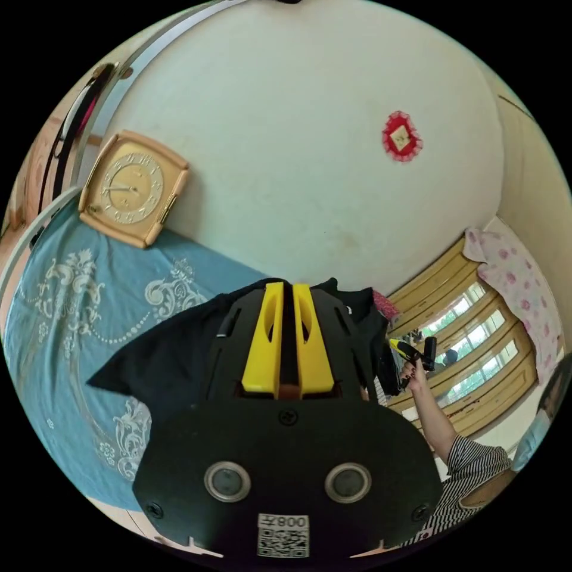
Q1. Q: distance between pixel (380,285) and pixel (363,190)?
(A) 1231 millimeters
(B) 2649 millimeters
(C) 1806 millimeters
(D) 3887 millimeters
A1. (A) 1231 millimeters

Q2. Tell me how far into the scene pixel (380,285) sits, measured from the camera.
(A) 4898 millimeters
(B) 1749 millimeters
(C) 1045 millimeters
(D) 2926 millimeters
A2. (B) 1749 millimeters

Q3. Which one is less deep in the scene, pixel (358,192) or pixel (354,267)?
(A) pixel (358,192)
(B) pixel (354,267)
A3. (A) pixel (358,192)

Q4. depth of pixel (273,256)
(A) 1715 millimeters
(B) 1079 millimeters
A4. (B) 1079 millimeters

